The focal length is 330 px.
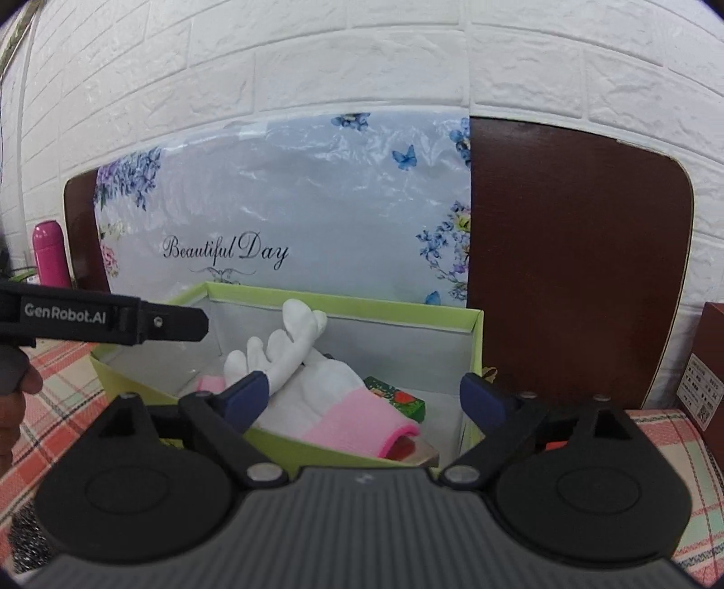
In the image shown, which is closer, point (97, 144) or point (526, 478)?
point (526, 478)

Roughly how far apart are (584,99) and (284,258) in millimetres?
298

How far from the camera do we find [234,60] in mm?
265

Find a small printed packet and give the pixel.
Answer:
[396, 401]

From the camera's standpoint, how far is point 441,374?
10.92 inches

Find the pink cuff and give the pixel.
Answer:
(362,423)

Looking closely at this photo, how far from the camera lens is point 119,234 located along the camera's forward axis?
0.352m

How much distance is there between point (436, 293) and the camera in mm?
265

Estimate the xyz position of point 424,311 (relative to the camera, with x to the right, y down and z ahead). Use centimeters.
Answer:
(4.8, 1.4, 26.2)

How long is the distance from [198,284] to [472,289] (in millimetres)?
265

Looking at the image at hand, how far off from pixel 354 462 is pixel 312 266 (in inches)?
7.71

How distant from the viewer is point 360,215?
10.34 inches

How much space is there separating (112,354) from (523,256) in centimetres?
33.6

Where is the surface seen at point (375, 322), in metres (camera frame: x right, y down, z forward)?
(0.010, 0.024, 0.278)

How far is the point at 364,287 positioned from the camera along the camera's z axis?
282 mm

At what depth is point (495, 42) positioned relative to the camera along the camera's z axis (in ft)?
0.664

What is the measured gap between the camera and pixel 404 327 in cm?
27.2

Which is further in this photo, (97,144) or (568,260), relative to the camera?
(97,144)
